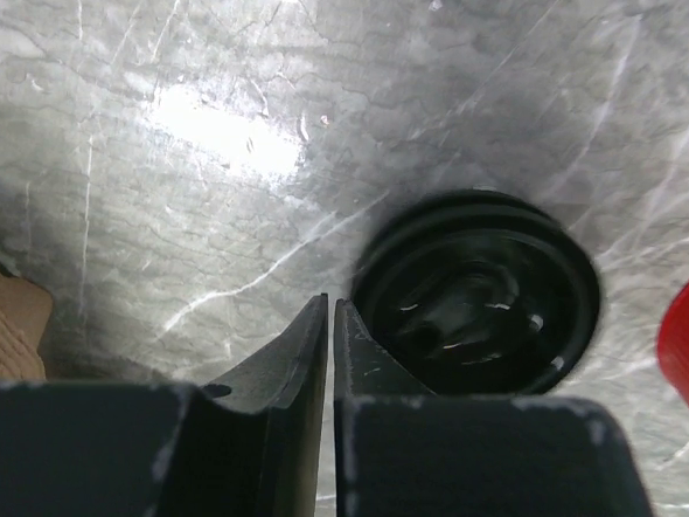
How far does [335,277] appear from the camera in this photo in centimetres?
19.2

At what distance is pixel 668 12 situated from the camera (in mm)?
135

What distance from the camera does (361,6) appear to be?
13.8 centimetres

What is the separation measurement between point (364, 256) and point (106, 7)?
0.400ft

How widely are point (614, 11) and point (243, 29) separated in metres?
0.115

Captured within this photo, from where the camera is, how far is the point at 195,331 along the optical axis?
0.211m

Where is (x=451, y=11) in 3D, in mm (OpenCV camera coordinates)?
(33, -76, 138)

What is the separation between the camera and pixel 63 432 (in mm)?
32

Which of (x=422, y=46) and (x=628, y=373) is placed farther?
(x=628, y=373)

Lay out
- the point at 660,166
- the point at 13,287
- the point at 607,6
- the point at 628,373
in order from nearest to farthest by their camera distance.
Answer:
the point at 607,6
the point at 660,166
the point at 13,287
the point at 628,373

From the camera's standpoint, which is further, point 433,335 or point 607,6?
point 433,335

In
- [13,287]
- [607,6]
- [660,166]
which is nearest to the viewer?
[607,6]

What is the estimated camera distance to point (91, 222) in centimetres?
18.3

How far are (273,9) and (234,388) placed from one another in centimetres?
11.8

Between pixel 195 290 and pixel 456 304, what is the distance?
110 millimetres

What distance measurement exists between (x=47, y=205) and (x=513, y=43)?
181 mm

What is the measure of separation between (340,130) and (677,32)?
0.110 metres

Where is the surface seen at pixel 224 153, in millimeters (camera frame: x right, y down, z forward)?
(-43, -38, 165)

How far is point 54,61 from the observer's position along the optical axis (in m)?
0.151

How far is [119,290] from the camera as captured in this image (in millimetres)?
201

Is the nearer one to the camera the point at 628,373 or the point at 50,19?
the point at 50,19

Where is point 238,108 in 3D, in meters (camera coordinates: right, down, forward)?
(-0.036, -0.052, 0.156)

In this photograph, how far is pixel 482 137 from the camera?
158mm
